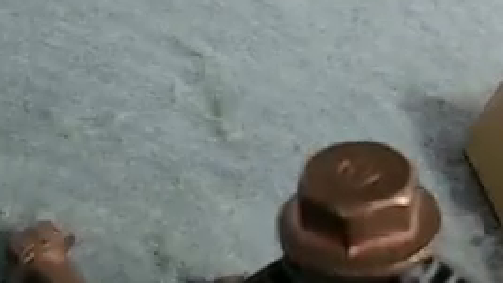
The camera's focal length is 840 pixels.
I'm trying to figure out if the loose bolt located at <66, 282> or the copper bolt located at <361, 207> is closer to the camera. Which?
The copper bolt.
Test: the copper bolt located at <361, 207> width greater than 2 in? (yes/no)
No.
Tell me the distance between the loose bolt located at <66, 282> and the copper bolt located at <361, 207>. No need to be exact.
~0.15 m.
